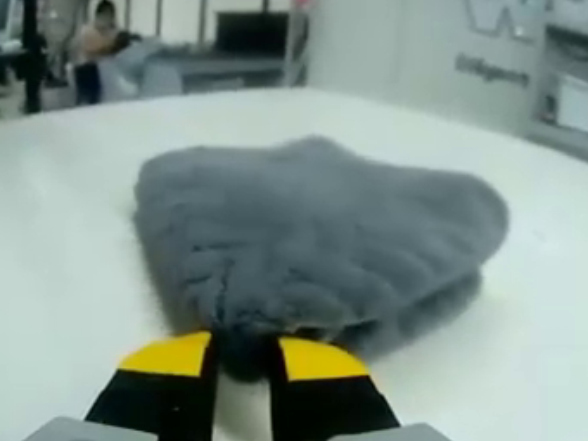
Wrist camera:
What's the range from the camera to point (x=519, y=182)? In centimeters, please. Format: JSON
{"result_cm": 45.0}
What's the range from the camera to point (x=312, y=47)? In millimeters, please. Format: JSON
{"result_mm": 2584}
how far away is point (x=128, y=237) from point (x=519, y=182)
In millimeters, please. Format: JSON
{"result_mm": 489}
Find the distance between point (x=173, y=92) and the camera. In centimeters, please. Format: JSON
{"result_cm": 200.6}
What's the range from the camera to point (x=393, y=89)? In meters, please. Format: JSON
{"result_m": 2.474}
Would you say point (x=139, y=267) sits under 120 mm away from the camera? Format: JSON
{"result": false}
